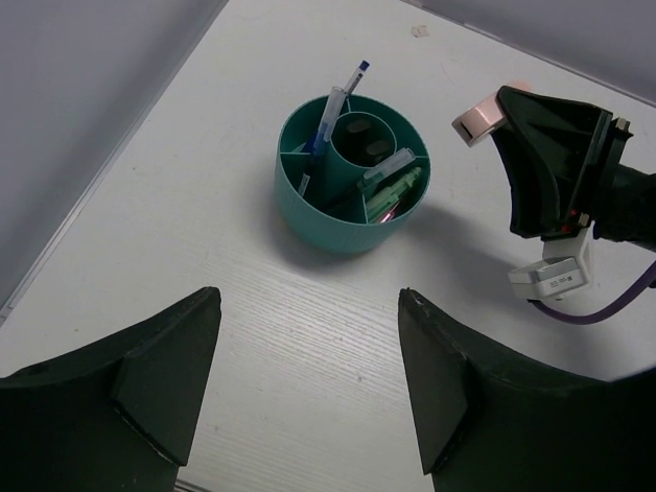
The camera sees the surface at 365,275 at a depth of 17.5 in.
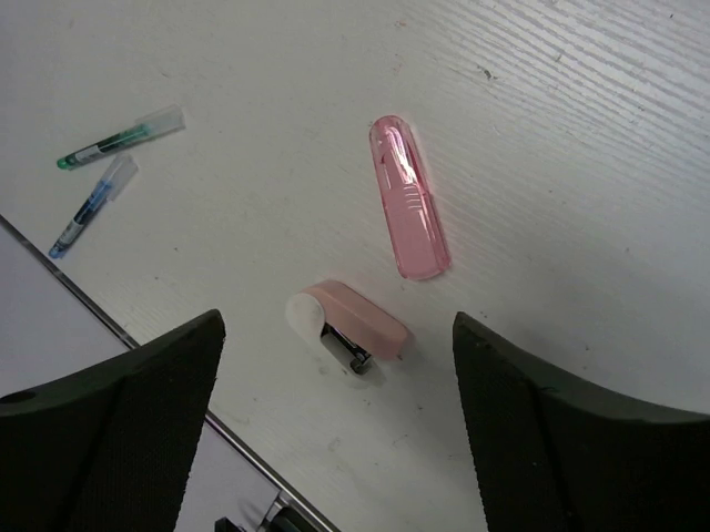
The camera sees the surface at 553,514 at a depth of 3.1 in.
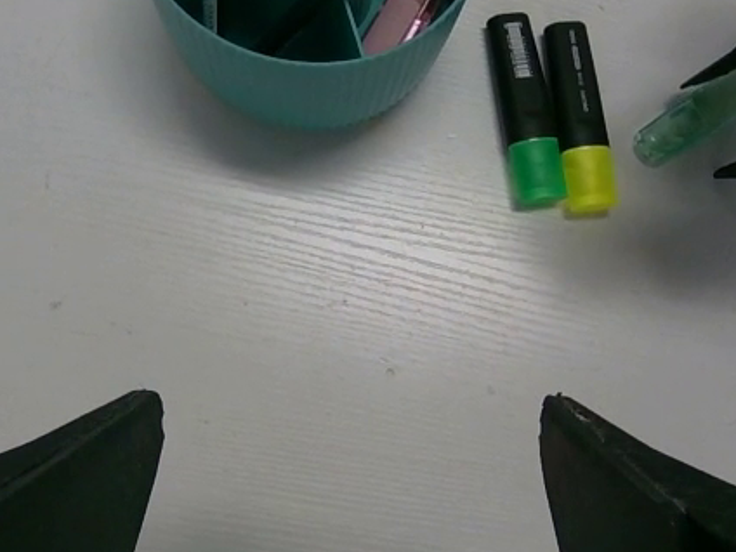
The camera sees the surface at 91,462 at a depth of 4.4 in.
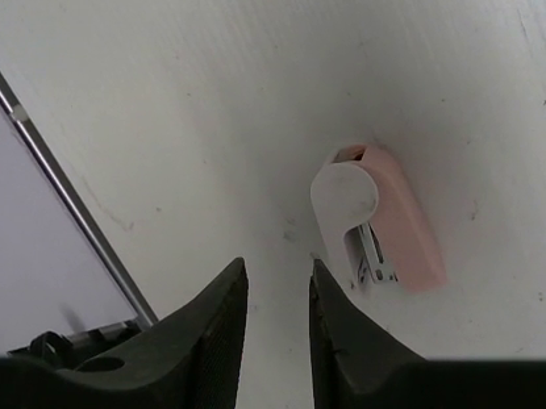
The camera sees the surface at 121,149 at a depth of 9.8 in.
